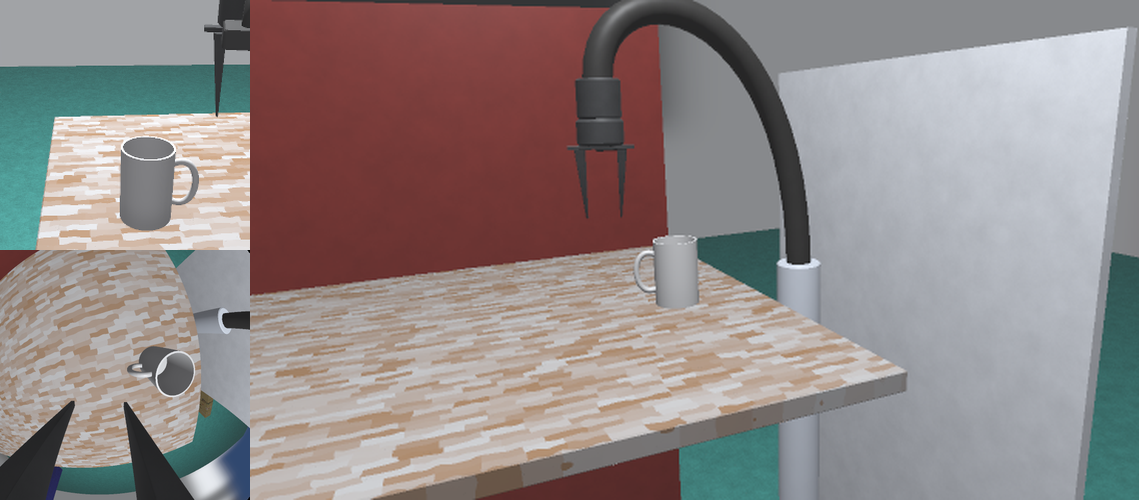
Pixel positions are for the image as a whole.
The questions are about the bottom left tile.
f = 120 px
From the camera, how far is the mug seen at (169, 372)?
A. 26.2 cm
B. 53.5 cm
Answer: A
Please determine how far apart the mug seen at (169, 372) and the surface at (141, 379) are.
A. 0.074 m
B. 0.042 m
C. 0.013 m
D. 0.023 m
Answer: A
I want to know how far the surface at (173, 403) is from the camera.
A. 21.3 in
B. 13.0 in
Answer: B
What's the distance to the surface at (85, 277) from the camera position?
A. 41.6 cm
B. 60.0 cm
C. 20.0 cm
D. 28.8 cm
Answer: C
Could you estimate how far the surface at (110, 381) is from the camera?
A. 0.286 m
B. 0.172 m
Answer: A
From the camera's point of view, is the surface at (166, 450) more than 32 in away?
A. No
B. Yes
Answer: A
